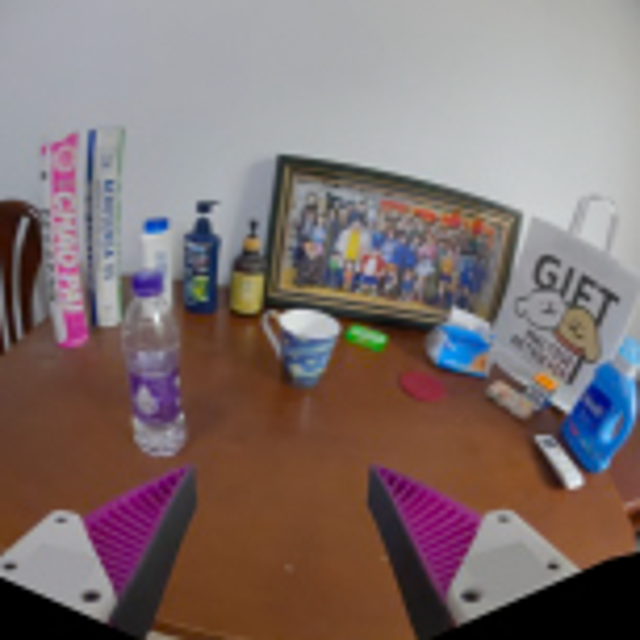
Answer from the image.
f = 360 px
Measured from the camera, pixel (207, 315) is 74.6 cm away.
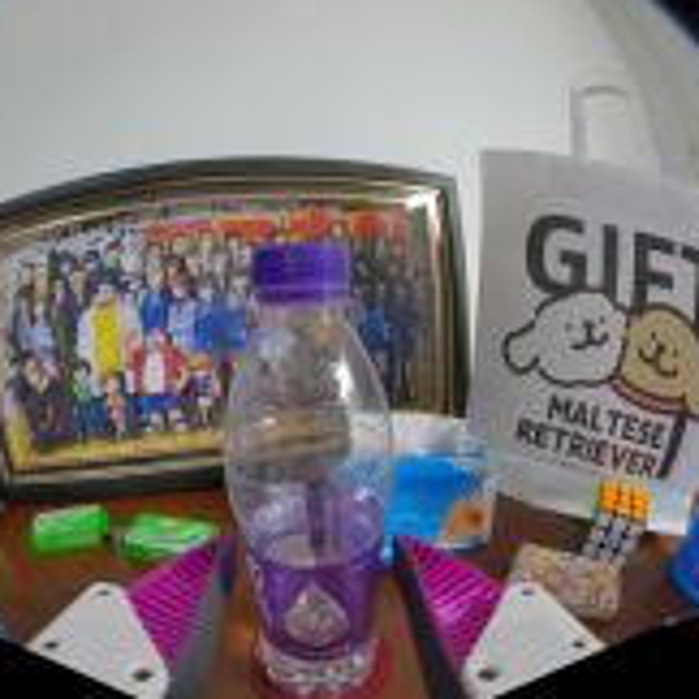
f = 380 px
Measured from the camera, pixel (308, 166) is 37.2 cm away.
